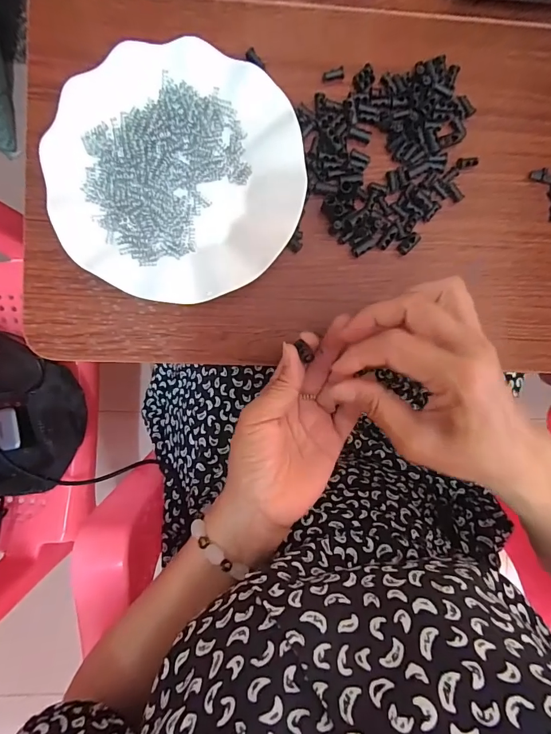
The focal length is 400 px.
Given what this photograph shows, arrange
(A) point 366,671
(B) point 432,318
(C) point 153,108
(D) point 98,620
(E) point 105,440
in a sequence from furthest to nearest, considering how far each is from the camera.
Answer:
(E) point 105,440, (D) point 98,620, (C) point 153,108, (B) point 432,318, (A) point 366,671

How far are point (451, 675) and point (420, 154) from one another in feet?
1.129

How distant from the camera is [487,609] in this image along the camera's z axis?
0.206 meters

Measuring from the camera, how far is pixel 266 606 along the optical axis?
21.2 cm

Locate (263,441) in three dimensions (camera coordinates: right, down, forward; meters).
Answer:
(-0.008, 0.049, 0.262)

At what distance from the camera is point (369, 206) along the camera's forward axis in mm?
324

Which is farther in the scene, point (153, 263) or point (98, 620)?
point (98, 620)

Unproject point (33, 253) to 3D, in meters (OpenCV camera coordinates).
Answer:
(-0.191, -0.090, 0.315)

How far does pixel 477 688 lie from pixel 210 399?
329 mm

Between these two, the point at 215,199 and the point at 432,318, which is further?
the point at 215,199

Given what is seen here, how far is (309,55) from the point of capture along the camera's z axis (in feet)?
1.058

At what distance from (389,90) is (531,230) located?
0.542 feet

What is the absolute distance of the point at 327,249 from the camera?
1.080ft

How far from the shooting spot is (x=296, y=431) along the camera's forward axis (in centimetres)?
29.6

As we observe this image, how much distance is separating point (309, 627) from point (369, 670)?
0.106ft

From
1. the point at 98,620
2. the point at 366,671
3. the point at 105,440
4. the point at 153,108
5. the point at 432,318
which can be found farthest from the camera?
the point at 105,440

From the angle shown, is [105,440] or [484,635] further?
[105,440]

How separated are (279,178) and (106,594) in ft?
1.309

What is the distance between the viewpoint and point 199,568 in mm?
275

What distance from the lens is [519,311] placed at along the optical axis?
0.340m

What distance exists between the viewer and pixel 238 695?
0.598 feet

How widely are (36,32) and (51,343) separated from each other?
24.2 cm

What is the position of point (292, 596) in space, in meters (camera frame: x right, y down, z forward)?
(0.009, 0.124, 0.215)
